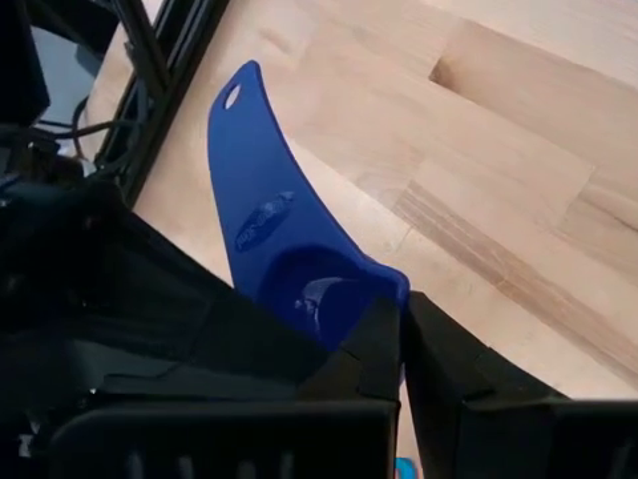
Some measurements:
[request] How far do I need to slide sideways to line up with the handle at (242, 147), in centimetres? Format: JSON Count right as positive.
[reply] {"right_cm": -5.1}
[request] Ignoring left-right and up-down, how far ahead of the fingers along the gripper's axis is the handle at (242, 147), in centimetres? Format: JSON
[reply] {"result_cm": 5.2}
